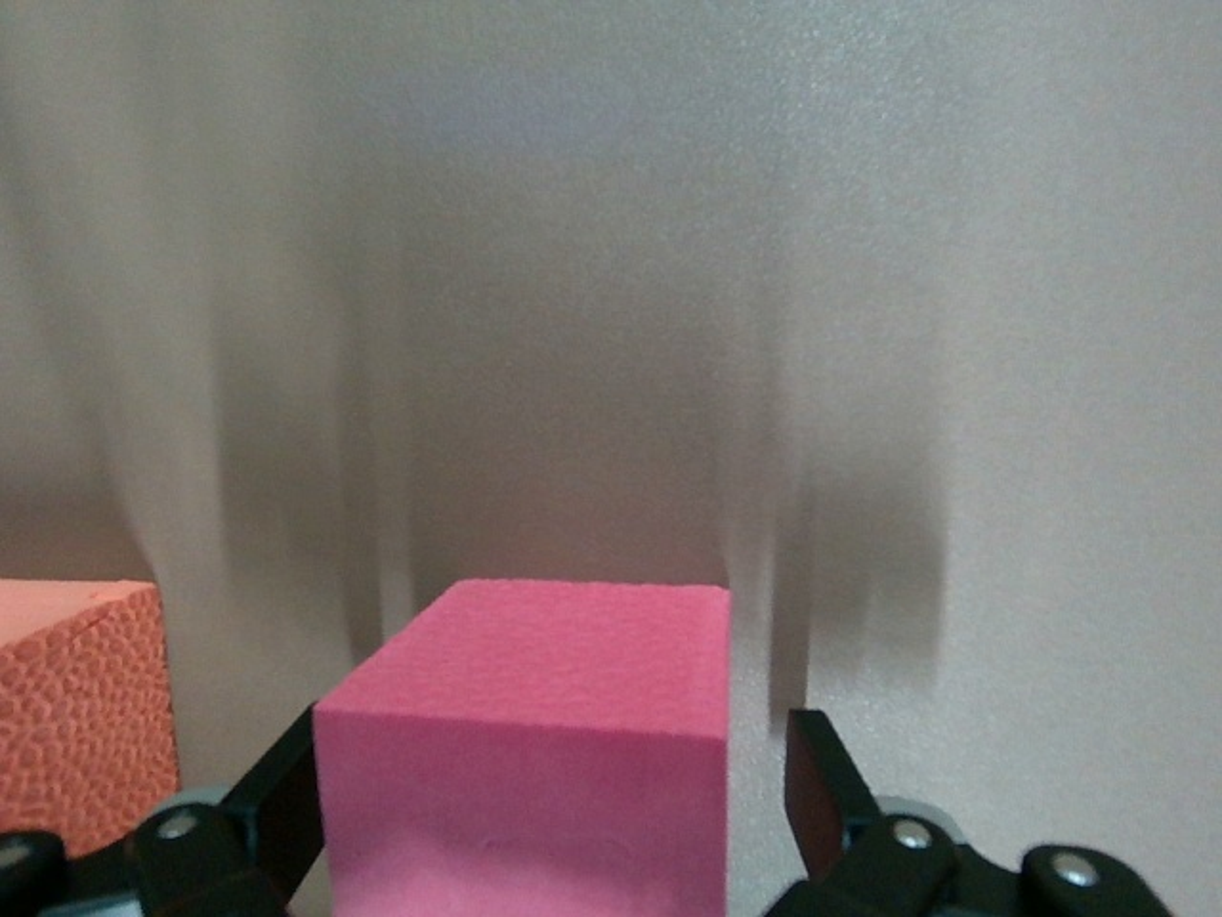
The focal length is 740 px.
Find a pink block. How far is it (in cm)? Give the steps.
Location: (524, 753)
Opposite edges: (316, 748), (726, 748)
Span in pixels = 726 - 316 = 410 px
Real span ≈ 5.9 cm
Depth = focal length * real span / span in pixels = 740 * 5.9 / 410 = 10.6 cm
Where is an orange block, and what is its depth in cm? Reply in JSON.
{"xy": [86, 721], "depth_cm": 15.5}
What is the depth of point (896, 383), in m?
0.145
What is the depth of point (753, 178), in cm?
14.3
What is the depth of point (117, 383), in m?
0.169
